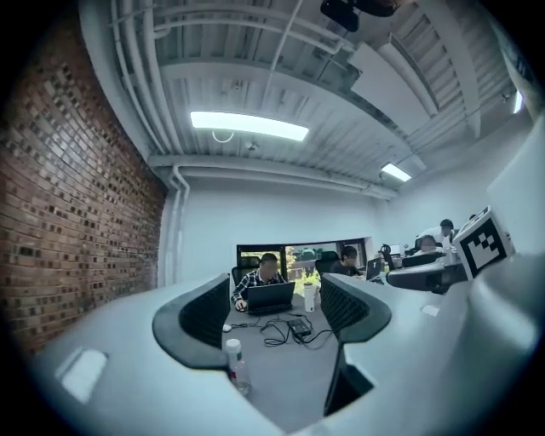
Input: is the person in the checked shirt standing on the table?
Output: no, they're sitting
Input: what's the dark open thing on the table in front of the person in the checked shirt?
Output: a laptop
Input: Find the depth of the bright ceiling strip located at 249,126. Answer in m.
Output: Around 1.1 m.
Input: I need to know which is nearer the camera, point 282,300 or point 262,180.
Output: Point 282,300.
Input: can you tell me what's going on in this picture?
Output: it's a fisheye view of an office with a brick wall on one side, exposed pipes overhead, and a few people sitting at desks with laptops.
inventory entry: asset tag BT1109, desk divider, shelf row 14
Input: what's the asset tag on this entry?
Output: BT1109
